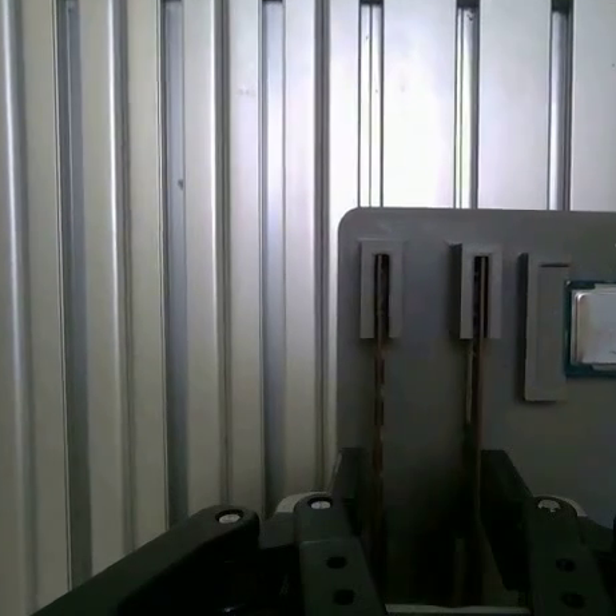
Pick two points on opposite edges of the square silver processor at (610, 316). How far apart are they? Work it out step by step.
Actual size ≈ 3.3 cm
Endpoints: (610, 283), (610, 369)
Apparent size = 369 − 283 = 86 px
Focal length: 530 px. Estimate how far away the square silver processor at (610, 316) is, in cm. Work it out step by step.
Distance = focal length × actual size / apparent size = 530 × 3.3 / 86 = 20.3 cm
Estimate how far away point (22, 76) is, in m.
0.21
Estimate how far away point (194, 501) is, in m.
0.22
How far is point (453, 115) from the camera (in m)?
0.21
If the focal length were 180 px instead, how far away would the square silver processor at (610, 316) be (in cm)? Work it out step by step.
Distance = focal length × actual size / apparent size = 180 × 3.3 / 86 = 6.9 cm
